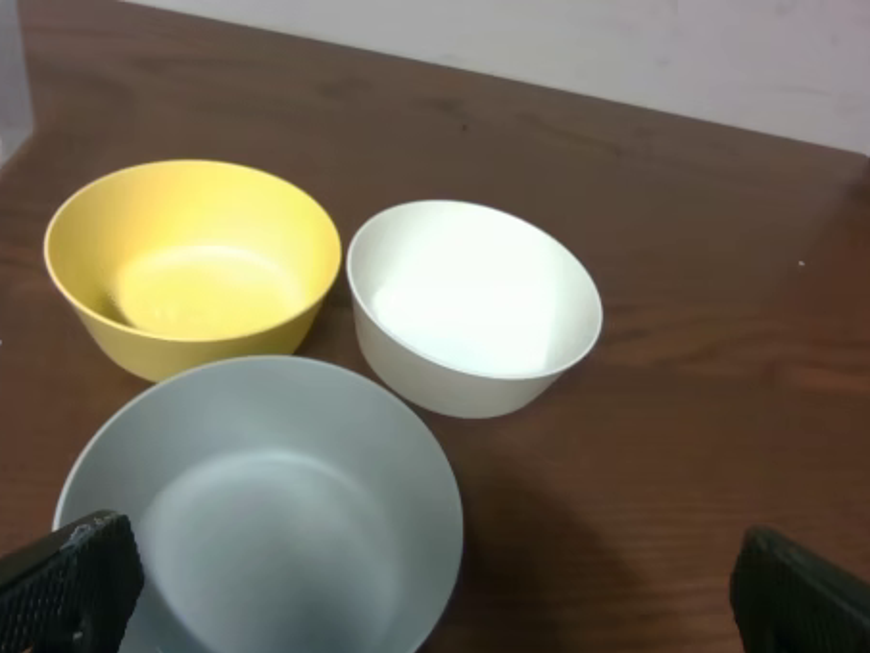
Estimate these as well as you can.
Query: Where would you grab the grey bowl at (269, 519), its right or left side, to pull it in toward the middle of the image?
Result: right
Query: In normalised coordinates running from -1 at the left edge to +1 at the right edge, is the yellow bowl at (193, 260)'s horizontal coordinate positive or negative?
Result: negative
